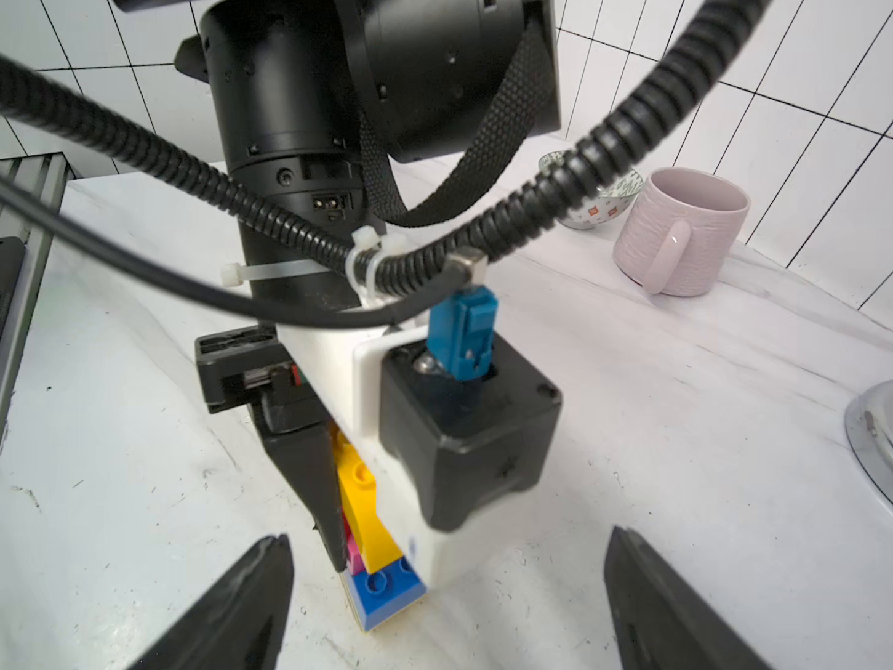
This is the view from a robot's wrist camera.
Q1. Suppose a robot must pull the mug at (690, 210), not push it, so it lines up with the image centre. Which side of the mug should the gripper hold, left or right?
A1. left

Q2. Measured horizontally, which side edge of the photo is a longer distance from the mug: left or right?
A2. left

